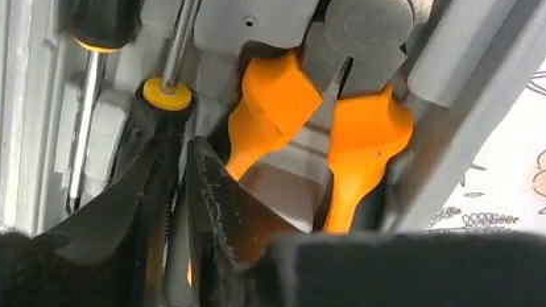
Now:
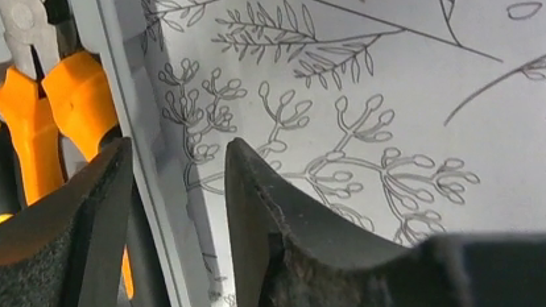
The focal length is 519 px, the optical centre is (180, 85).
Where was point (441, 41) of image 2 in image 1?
out of view
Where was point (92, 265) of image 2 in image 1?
on the gripper
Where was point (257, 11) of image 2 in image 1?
out of view
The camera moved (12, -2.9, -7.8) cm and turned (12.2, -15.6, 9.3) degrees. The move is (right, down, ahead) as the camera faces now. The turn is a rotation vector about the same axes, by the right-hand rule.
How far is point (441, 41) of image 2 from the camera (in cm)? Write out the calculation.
Match in image 1: out of view, so can't triangulate
Depth by eye ≈ 13.4 cm
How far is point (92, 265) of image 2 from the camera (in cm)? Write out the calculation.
Match in image 1: it moves with the camera, so can't triangulate
Depth by eye ≈ 8.6 cm
